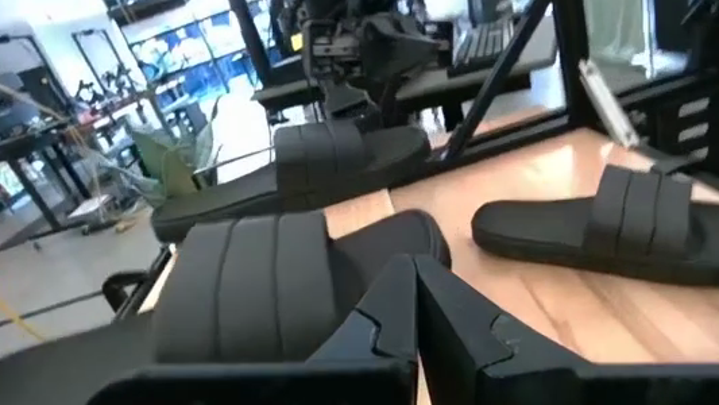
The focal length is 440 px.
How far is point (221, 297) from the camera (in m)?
0.180
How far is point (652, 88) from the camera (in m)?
0.696
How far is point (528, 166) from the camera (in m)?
0.636
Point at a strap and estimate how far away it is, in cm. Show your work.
Position in the image: (320, 149)
Edges: (275, 161), (366, 148)
Span in the image = √((366 − 275)² + (161 − 148)²) = 92 px
True span ≈ 7.4 cm
Depth = focal length × true span ÷ span in the image = 440 × 7.4 ÷ 92 = 35.4 cm
